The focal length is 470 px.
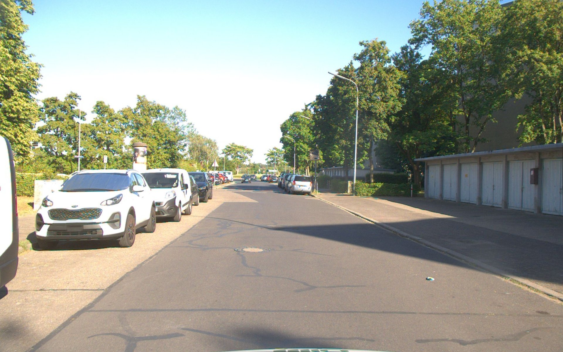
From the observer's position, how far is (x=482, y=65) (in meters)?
34.6

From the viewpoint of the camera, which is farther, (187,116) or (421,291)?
(187,116)

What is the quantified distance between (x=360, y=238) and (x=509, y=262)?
3.95 meters

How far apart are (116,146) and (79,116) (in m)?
4.91

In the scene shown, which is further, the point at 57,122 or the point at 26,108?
the point at 57,122

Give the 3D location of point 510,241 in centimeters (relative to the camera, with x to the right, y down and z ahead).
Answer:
(561, 164, 1187)

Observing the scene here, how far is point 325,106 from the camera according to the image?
45094mm

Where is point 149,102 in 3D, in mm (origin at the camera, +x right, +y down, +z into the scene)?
(-16540, -8217, 57523)

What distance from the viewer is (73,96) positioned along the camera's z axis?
167ft

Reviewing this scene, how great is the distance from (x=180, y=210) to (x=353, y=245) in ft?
23.6

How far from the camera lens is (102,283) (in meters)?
6.60

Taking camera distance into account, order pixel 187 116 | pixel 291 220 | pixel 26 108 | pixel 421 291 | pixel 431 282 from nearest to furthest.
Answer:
pixel 421 291 < pixel 431 282 < pixel 291 220 < pixel 26 108 < pixel 187 116

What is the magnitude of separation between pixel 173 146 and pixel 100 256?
54.3 m

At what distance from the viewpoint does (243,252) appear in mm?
9316

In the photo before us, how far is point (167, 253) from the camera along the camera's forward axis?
9.44 meters

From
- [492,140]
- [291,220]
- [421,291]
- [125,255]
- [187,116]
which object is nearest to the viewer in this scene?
[421,291]

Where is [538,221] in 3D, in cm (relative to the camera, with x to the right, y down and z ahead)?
(937, 171, 1757)

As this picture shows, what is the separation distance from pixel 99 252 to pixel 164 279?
3.12 m

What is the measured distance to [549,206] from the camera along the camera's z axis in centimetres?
2031

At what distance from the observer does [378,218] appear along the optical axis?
61.5 ft

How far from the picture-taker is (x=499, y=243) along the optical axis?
11.8m

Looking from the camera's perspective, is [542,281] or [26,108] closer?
[542,281]

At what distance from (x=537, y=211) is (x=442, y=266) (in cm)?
1478
